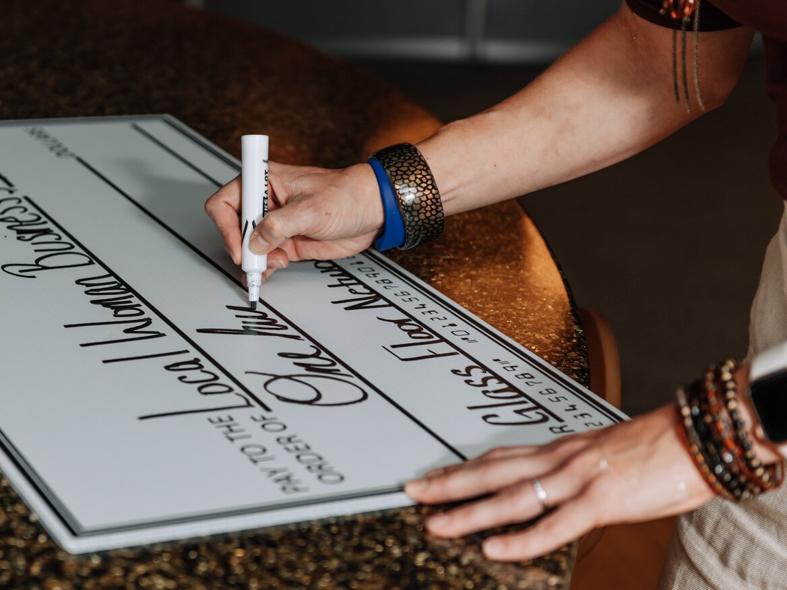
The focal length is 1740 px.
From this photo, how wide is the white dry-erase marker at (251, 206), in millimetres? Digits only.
17
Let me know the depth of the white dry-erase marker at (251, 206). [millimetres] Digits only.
1238
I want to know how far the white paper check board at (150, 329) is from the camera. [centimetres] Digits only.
115.4
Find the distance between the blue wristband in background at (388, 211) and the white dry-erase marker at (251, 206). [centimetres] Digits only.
10.8
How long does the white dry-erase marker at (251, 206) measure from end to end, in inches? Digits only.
4.8
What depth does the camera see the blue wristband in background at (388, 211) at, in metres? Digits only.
1.278
